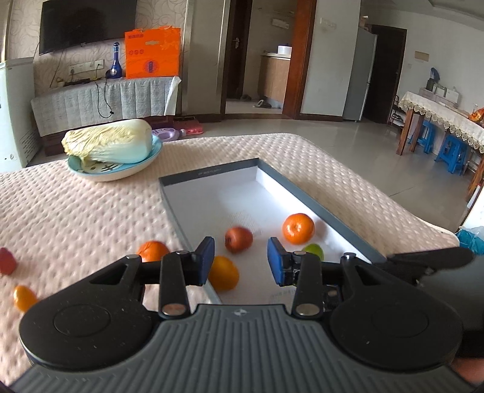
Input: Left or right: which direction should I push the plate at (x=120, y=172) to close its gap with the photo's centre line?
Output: right
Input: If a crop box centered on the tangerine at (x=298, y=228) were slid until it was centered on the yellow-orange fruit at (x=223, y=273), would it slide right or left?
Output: left
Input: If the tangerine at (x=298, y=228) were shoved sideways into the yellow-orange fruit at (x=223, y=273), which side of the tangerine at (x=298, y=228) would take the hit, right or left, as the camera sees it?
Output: left
